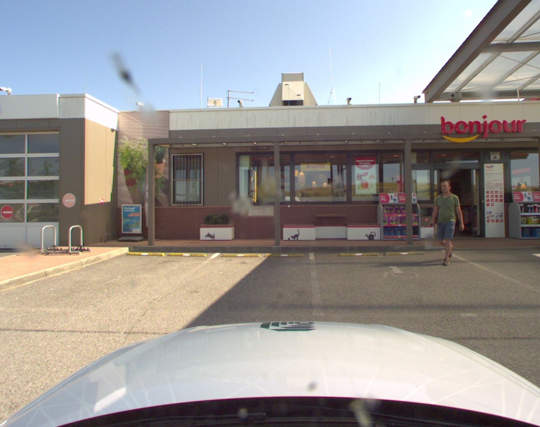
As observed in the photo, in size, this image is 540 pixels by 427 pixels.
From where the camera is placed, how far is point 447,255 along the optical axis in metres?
7.41

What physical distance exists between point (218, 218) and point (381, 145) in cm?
581

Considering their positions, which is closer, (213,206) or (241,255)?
(241,255)

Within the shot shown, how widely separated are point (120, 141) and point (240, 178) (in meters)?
4.34

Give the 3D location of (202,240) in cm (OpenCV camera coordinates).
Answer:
(-211, 84, 1062)

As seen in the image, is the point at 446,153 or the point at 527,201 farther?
the point at 446,153

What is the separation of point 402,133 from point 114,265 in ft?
30.1

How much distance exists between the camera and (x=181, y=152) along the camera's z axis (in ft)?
36.9

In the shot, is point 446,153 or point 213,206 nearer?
point 213,206

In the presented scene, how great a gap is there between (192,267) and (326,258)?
3.12 m

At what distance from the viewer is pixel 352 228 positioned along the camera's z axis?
10230mm

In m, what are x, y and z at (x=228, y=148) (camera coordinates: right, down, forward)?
(-1.39, -2.15, 11.08)

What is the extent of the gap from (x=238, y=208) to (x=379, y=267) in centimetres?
542

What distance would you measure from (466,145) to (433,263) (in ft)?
17.7

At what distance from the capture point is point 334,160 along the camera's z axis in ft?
47.0

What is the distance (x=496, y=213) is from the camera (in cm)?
1031

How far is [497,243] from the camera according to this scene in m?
9.32

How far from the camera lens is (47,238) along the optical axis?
10181 mm

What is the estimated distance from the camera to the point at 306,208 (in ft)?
35.7

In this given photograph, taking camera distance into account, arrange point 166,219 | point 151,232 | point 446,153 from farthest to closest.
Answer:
point 446,153, point 166,219, point 151,232

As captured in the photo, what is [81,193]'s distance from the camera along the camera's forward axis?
976 centimetres

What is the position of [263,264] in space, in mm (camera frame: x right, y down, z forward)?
(-135, 1176, 7860)

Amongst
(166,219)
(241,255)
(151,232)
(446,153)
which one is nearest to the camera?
(241,255)
